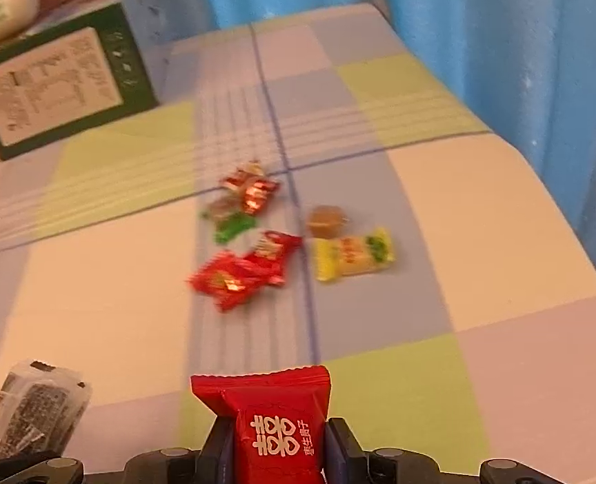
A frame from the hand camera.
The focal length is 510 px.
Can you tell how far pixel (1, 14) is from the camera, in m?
0.443 meters
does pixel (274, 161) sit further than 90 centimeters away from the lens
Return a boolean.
False
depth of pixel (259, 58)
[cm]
57.4 centimeters
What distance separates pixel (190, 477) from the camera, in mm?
92 millimeters
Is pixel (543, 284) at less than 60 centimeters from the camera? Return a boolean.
True
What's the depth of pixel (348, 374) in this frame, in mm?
255 millimeters
